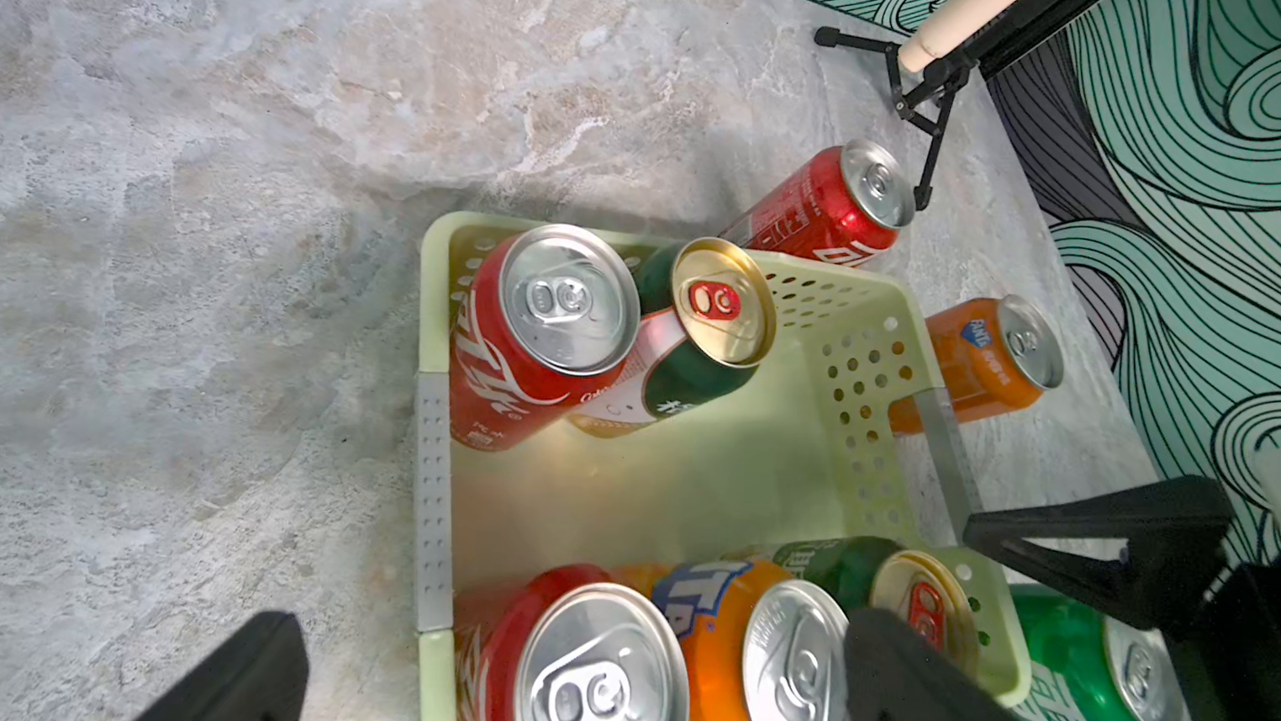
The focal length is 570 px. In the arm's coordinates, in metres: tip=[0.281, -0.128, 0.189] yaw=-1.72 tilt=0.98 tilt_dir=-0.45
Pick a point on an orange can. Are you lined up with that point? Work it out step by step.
Orange can: at (994, 341)
Going straight down, the gripper lands at: (445, 623)
Offset right in the image ≈ 0.289 m
Offset up in the image ≈ 0.128 m
Image right, in the arm's axes = (cos(yaw), sin(yaw)) = (cos(-1.72), sin(-1.72)) = (-0.149, -0.989)
Image up, in the arm's axes = (-sin(yaw), cos(yaw)) = (0.989, -0.149)
Move = offset right * image right + offset up * image up = 0.289 * (-0.149, -0.989) + 0.128 * (0.989, -0.149) = (0.084, -0.305) m
Target = tip + move = (0.281, -0.128) + (0.084, -0.305) = (0.365, -0.433) m
Length of the move = sqrt(0.084^2 + (-0.305)^2) = 0.316 m
Lined up (within 0.02 m)? 0.316 >= 0.02, so no
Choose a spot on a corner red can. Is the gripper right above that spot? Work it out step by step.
Corner red can: at (545, 326)
Going straight down, the gripper lands at: (445, 623)
Offset right in the image ≈ 0.020 m
Offset up in the image ≈ 0.085 m
Image right, in the arm's axes = (cos(yaw), sin(yaw)) = (cos(-1.72), sin(-1.72)) = (-0.149, -0.989)
Image up, in the arm's axes = (-sin(yaw), cos(yaw)) = (0.989, -0.149)
Move = offset right * image right + offset up * image up = 0.020 * (-0.149, -0.989) + 0.085 * (0.989, -0.149) = (0.081, -0.032) m
Target = tip + move = (0.281, -0.128) + (0.081, -0.032) = (0.362, -0.160) m
Length of the move = sqrt(0.081^2 + (-0.032)^2) = 0.087 m
Lined up (within 0.02 m)? 0.087 >= 0.02, so no
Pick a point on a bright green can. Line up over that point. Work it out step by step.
Bright green can: at (1106, 691)
Going straight down, the gripper lands at: (445, 623)
Offset right in the image ≈ 0.297 m
Offset up in the image ≈ -0.029 m
Image right, in the arm's axes = (cos(yaw), sin(yaw)) = (cos(-1.72), sin(-1.72)) = (-0.149, -0.989)
Image up, in the arm's axes = (-sin(yaw), cos(yaw)) = (0.989, -0.149)
Move = offset right * image right + offset up * image up = 0.297 * (-0.149, -0.989) + (-0.029) * (0.989, -0.149) = (-0.073, -0.289) m
Target = tip + move = (0.281, -0.128) + (-0.073, -0.289) = (0.208, -0.417) m
Length of the move = sqrt((-0.073)^2 + (-0.289)^2) = 0.298 m
Lined up before moving (within 0.02 m)? 0.298 >= 0.02, so no
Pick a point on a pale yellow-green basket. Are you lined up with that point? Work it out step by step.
Pale yellow-green basket: at (776, 463)
Going straight down, the gripper lands at: (445, 623)
Offset right in the image ≈ 0.219 m
Offset up in the image ≈ 0.079 m
Image right, in the arm's axes = (cos(yaw), sin(yaw)) = (cos(-1.72), sin(-1.72)) = (-0.149, -0.989)
Image up, in the arm's axes = (-sin(yaw), cos(yaw)) = (0.989, -0.149)
Move = offset right * image right + offset up * image up = 0.219 * (-0.149, -0.989) + 0.079 * (0.989, -0.149) = (0.046, -0.228) m
Target = tip + move = (0.281, -0.128) + (0.046, -0.228) = (0.327, -0.356) m
Length of the move = sqrt(0.046^2 + (-0.228)^2) = 0.233 m
Lined up (within 0.02 m)? 0.233 >= 0.02, so no
